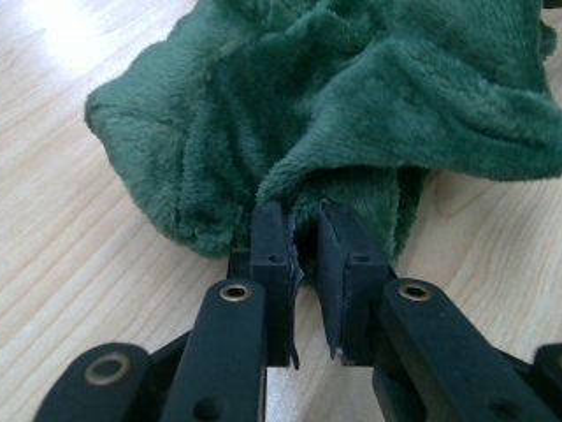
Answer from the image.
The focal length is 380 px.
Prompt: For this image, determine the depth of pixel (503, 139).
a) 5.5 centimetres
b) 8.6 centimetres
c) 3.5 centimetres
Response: b

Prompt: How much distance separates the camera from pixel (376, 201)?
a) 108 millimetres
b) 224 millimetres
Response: a

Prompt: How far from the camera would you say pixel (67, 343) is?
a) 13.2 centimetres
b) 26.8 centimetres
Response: a

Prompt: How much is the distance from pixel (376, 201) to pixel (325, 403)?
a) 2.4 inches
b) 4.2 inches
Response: a

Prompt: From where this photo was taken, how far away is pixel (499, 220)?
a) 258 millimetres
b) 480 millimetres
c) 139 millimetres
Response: c

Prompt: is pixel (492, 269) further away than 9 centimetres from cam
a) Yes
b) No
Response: a

